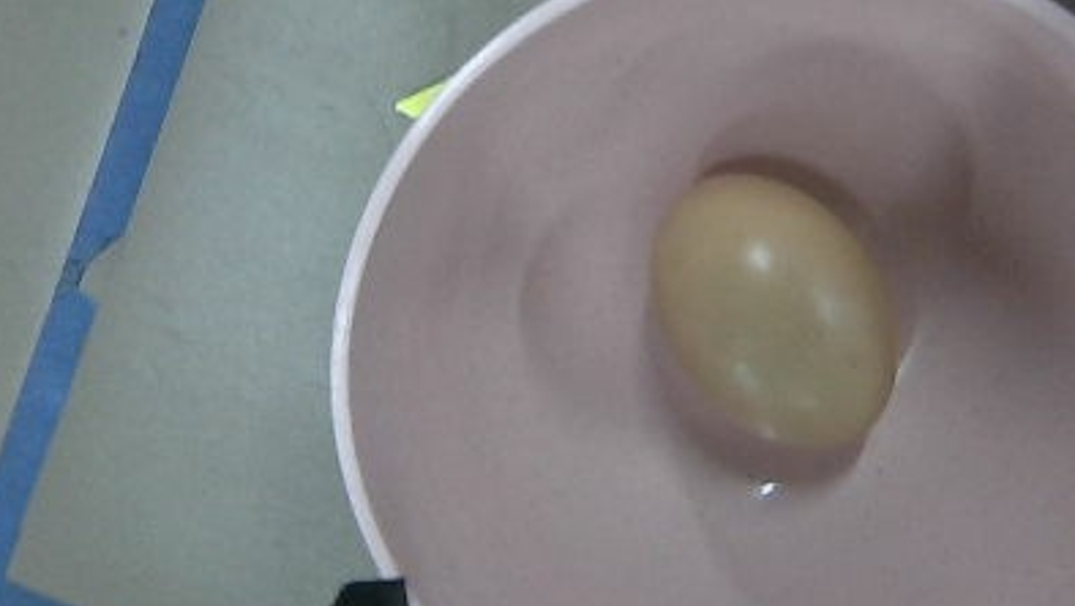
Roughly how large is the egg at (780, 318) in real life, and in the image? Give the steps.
True size ≈ 5.4 cm
Edge pixels: (672, 210), (876, 414)
Size in the image = sqrt((876 - 672)^2 + (414 - 210)^2) = 288 px
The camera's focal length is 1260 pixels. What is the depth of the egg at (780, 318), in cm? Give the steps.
Depth = focal length * true size / size in the image = 1260 * 5.4 / 288 = 23.6 cm
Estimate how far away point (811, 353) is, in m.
0.23
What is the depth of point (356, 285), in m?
0.20
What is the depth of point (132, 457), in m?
0.27
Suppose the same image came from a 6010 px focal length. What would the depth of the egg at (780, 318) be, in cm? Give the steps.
Depth = focal length * true size / size in the image = 6010 * 5.4 / 288 = 112.7 cm
